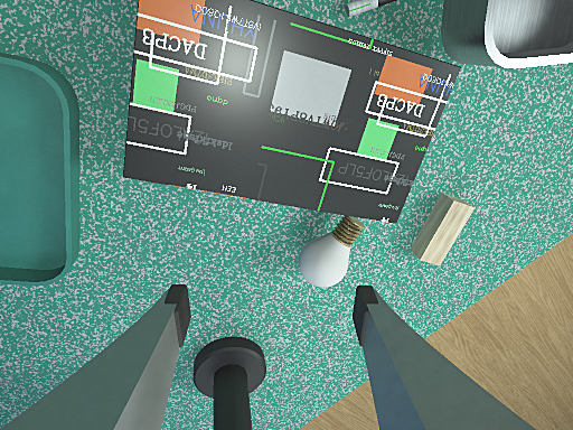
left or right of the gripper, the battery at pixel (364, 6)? right
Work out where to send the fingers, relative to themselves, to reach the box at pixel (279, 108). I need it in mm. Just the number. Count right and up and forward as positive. 5, 37, 186
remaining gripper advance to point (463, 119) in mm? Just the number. 266
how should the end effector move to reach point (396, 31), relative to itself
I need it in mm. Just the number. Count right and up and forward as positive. 112, 90, 255
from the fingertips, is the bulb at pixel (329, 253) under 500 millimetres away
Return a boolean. True
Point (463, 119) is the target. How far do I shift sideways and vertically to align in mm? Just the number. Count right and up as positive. 196, 9
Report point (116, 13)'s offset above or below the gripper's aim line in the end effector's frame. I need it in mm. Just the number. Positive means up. 103
